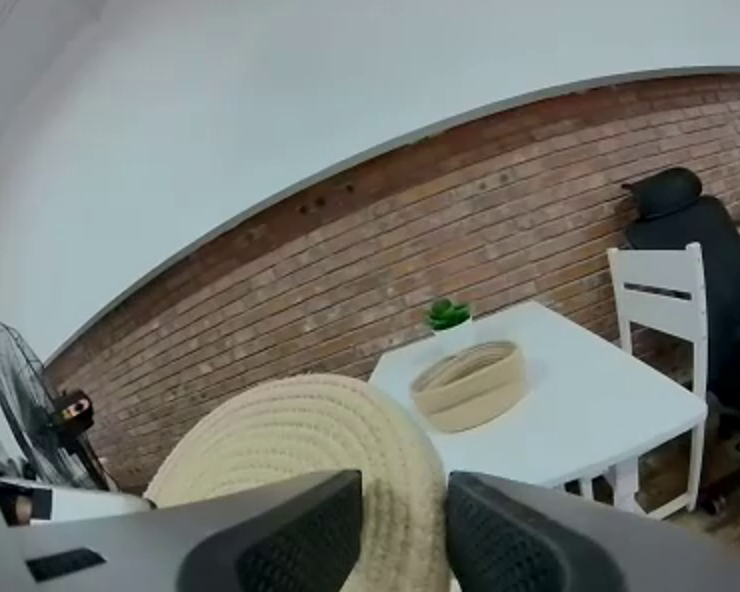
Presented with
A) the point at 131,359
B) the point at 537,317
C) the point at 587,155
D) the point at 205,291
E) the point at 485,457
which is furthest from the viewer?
the point at 131,359

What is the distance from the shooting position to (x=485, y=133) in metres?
1.014

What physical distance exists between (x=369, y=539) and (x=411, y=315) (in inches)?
41.42

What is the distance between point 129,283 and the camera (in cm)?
121.0

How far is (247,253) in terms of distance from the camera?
123.6 centimetres

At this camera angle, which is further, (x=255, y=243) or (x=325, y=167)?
(x=255, y=243)

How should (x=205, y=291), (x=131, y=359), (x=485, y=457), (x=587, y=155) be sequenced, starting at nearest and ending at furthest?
(x=485, y=457) < (x=587, y=155) < (x=205, y=291) < (x=131, y=359)

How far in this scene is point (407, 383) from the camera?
772 millimetres

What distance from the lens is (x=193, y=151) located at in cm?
107.2

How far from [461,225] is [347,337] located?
612 millimetres

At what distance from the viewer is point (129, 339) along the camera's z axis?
4.685 ft

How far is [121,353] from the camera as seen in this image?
1.456m

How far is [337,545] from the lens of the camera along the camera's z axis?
8.4 cm

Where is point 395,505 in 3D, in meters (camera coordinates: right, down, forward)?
(0.008, 0.080, 0.099)

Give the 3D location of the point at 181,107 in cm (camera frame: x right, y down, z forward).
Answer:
(-77.5, -77.6, 105.6)

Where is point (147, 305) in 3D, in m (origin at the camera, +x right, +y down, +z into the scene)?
(-1.129, 0.024, 1.373)

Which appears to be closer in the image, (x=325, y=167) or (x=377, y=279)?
(x=325, y=167)

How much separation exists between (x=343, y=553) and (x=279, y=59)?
135.8 cm

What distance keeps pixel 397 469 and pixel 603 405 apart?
0.415 meters

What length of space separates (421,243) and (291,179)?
0.514 metres

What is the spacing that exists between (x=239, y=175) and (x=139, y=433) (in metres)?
1.630

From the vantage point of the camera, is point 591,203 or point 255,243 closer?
point 591,203

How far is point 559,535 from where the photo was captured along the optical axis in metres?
0.050
